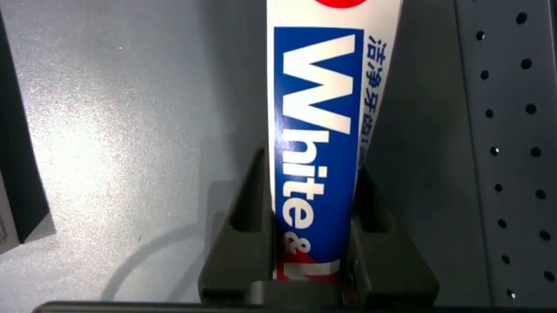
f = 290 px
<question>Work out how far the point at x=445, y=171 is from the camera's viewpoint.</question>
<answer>196 mm from the camera.</answer>
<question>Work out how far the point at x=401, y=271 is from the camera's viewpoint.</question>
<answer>71 mm from the camera.</answer>
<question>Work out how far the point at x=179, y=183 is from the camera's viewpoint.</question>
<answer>146 mm from the camera.</answer>
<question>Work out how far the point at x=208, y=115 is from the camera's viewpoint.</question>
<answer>150 mm from the camera.</answer>
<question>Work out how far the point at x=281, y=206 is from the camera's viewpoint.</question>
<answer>83 mm from the camera.</answer>
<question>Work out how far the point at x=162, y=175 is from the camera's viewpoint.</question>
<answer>144 mm from the camera.</answer>
